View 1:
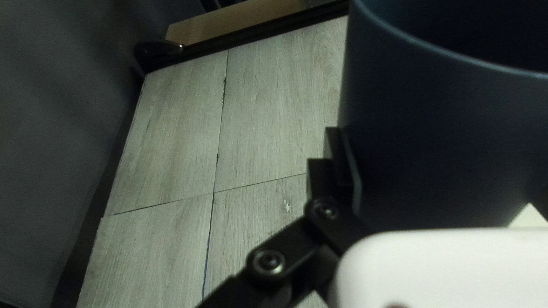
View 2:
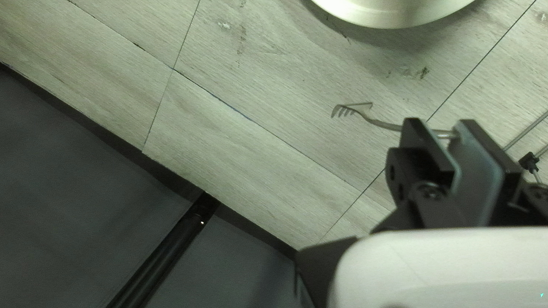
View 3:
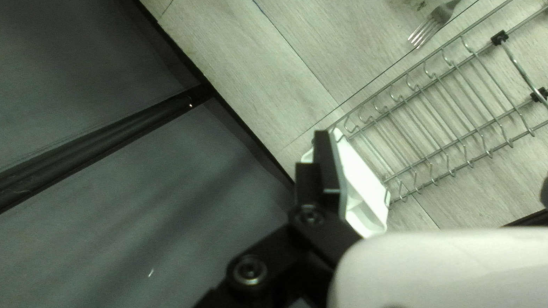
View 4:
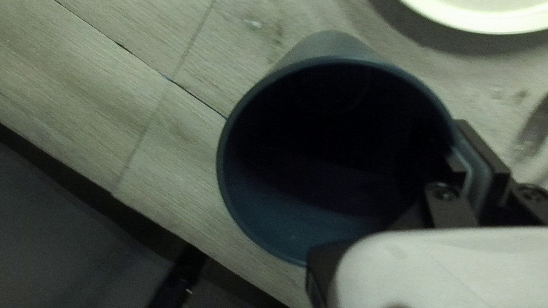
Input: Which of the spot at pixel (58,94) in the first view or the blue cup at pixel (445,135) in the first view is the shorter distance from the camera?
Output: the blue cup at pixel (445,135) in the first view
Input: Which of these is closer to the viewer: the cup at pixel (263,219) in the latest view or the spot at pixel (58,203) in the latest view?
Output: the cup at pixel (263,219) in the latest view
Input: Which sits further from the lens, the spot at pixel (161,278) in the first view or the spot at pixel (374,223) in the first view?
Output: the spot at pixel (161,278) in the first view
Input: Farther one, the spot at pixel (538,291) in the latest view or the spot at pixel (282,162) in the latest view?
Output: the spot at pixel (282,162) in the latest view
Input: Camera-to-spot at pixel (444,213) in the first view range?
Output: 0.114 m
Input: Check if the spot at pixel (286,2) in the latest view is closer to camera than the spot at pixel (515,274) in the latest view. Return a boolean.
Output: false
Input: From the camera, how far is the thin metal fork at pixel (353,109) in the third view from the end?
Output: 0.462 m
